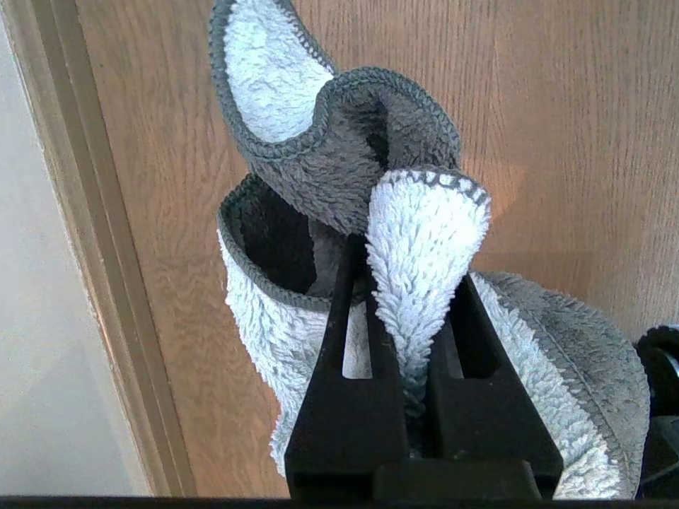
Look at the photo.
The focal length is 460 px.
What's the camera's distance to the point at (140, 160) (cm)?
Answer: The point at (140, 160) sits about 46.4 centimeters away.
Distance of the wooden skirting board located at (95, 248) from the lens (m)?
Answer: The depth is 0.458 meters.
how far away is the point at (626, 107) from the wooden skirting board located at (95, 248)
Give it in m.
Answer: I get 0.524 meters.
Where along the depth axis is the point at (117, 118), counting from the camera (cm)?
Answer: Somewhere near 44.5 centimeters.
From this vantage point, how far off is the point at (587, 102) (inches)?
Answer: I'd say 16.4 inches.
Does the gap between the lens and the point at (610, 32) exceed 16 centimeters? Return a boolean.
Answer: true
